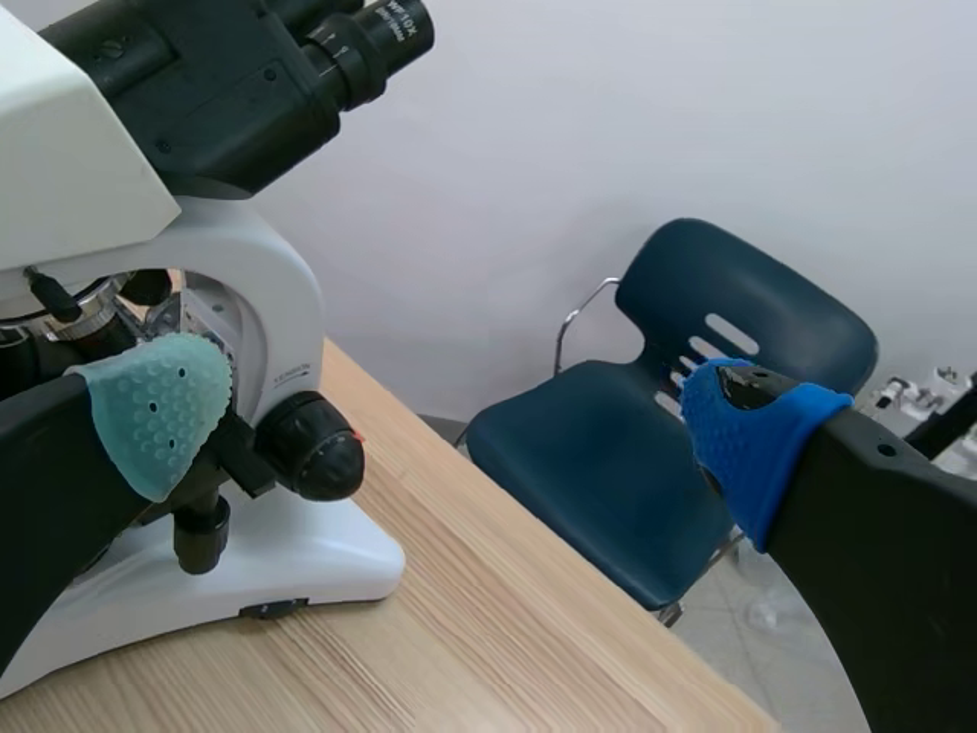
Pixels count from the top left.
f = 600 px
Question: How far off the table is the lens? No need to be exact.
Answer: 413 millimeters

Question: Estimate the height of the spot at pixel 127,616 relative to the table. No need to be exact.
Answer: 49 millimeters

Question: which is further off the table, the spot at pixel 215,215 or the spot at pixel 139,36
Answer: The spot at pixel 139,36

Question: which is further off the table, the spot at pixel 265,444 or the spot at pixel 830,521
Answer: The spot at pixel 830,521

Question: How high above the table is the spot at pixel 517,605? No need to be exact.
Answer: 0 millimeters

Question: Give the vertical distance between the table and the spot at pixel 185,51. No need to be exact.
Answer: 338 millimeters

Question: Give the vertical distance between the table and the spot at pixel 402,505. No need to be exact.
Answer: 0 millimeters

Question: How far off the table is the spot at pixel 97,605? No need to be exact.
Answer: 62 millimeters

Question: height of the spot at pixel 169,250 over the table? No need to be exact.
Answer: 268 millimeters

